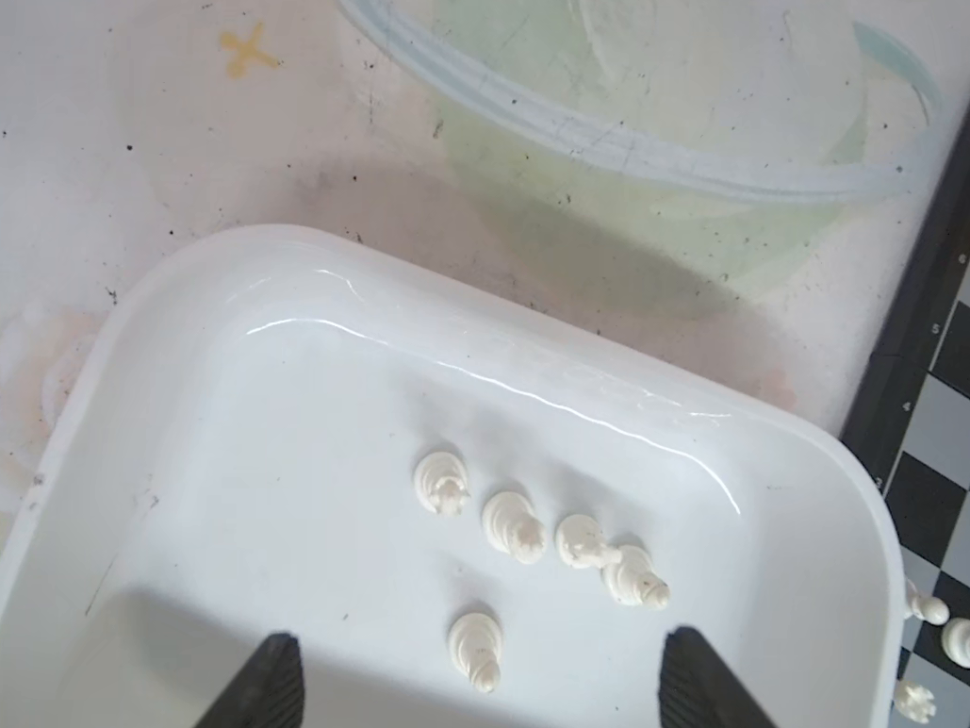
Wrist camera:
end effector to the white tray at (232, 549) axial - 10.5 cm
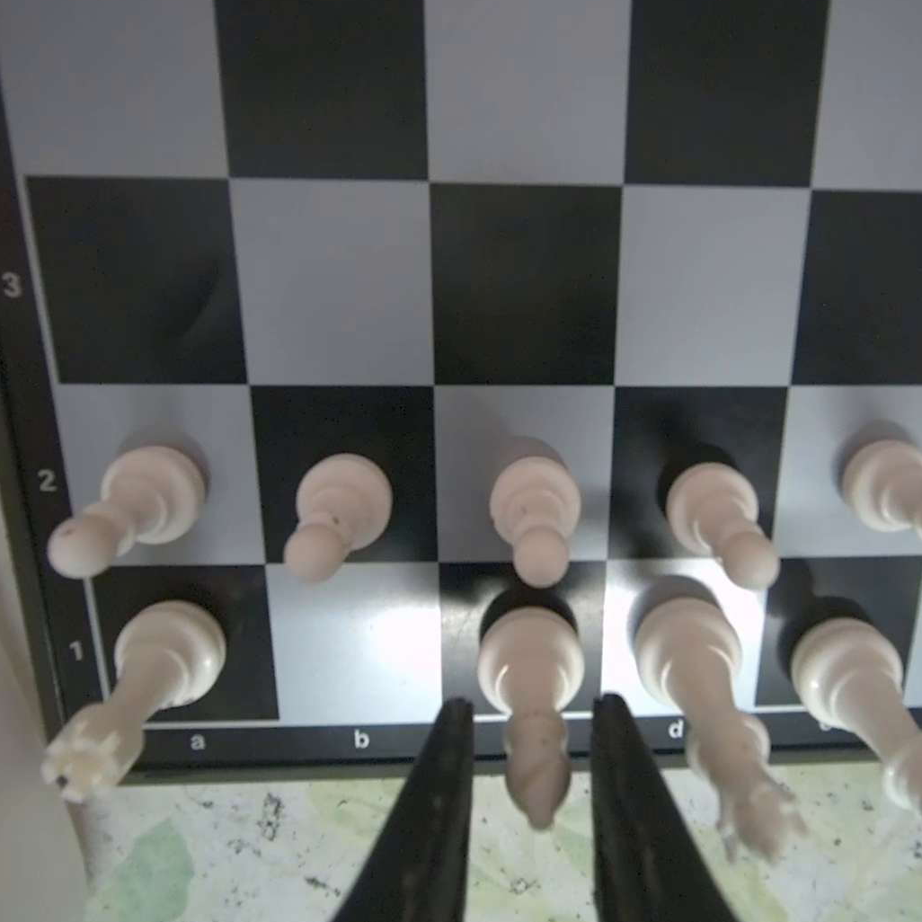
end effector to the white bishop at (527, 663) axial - 1.4 cm
